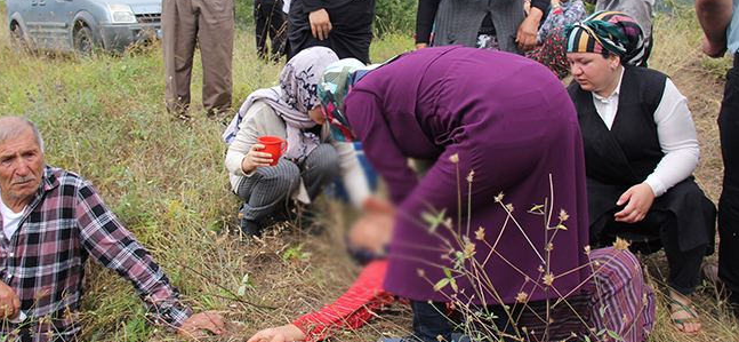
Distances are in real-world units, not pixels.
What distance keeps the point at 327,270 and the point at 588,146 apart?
54.4 inches

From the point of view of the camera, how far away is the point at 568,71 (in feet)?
12.5

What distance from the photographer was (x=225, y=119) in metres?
4.21

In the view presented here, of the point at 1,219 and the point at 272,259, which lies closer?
the point at 1,219

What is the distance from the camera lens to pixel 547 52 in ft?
10.4

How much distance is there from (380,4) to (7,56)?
5.38 metres

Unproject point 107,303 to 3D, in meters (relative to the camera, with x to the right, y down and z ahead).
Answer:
(-1.25, 0.63, 2.45)

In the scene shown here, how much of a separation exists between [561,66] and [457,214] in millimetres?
2183

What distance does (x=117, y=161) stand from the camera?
357 centimetres

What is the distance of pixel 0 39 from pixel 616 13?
27.3 ft

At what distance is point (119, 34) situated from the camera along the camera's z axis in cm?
606

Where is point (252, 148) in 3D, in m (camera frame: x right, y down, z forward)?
(-0.54, -0.11, 2.38)

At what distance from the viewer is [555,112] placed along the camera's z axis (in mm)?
1557

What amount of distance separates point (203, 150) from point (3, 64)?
4.37 m

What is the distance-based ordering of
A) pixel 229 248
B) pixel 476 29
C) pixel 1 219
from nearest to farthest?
pixel 1 219 → pixel 229 248 → pixel 476 29

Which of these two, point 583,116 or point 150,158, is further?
point 150,158

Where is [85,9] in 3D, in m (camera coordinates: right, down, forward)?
(-3.46, -1.96, 6.23)

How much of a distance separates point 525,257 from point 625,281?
16.7 inches

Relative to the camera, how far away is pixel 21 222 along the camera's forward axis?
210 centimetres

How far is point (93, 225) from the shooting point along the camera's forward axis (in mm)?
2192

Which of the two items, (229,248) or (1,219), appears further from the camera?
(229,248)

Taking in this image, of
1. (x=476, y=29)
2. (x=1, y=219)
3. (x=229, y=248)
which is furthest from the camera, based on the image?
(x=476, y=29)

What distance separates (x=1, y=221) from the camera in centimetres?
212
